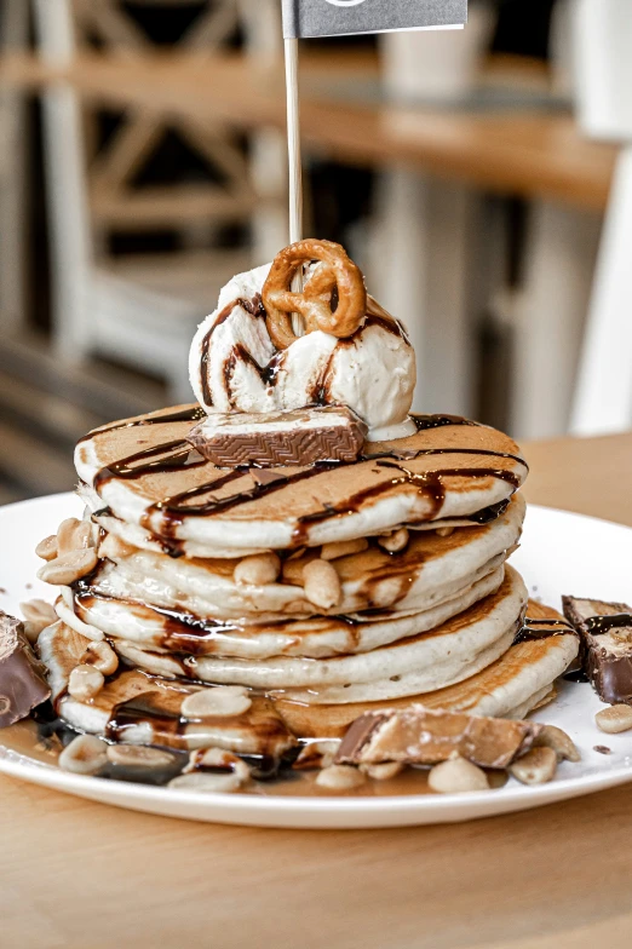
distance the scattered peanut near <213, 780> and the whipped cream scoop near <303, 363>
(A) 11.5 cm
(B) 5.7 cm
A
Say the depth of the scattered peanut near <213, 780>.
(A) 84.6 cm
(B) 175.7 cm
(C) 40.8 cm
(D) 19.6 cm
C
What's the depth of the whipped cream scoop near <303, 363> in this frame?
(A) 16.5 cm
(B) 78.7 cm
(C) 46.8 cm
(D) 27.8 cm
C
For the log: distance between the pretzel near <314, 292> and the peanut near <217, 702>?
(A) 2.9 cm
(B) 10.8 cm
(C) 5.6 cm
B
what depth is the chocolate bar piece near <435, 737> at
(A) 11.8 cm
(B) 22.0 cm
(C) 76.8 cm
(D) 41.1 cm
D
